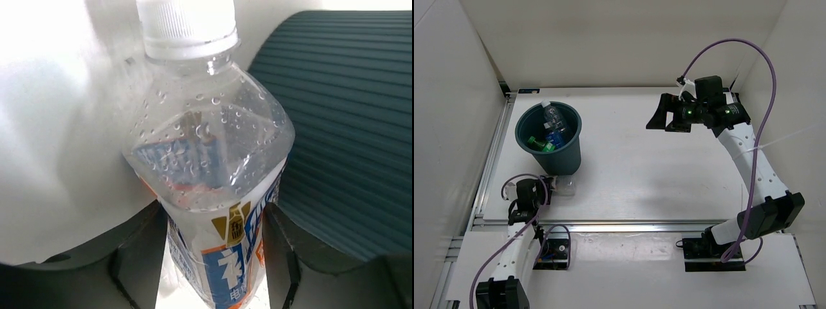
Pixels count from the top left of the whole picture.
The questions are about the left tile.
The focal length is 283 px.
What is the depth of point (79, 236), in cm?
12.7
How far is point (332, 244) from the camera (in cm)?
15.8
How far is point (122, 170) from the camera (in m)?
0.130
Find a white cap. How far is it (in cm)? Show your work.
Position in the image: (188, 25)
Edges: (143, 30), (236, 30)
Size in pixels = 236 - 143 = 93 px
Real size ≈ 3.6 cm
Depth = focal length · real size / size in pixels = 283 · 3.6 / 93 = 11.0 cm
